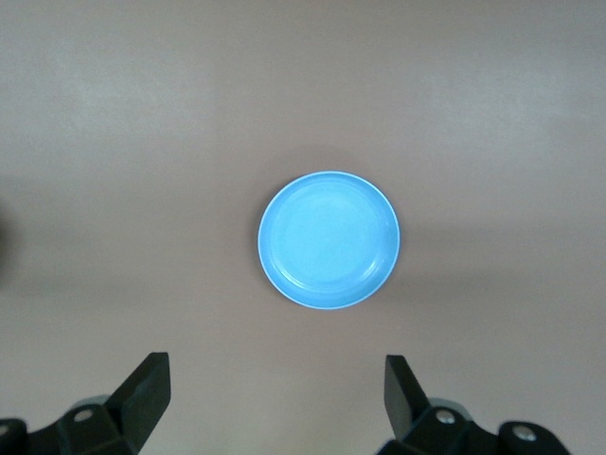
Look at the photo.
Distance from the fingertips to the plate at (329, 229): 0.37 meters.
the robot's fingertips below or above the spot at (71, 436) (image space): Above.
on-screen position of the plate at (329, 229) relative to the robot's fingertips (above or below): Above.
